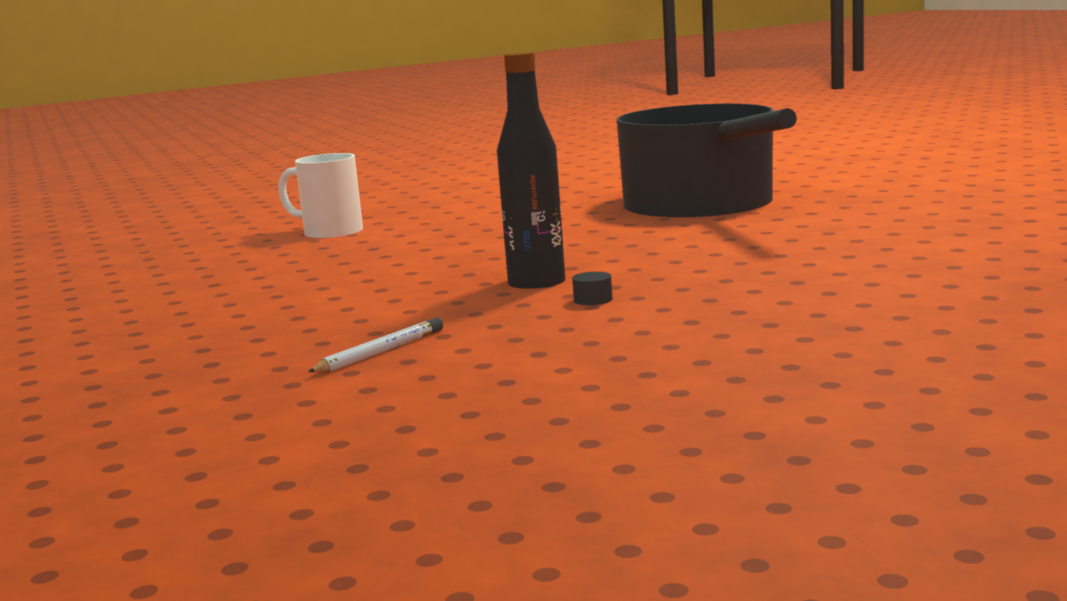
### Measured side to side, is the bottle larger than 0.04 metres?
yes

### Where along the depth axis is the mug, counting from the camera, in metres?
1.51 metres

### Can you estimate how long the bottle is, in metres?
0.23 metres

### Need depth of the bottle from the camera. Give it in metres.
1.17 metres

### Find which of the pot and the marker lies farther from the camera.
the pot

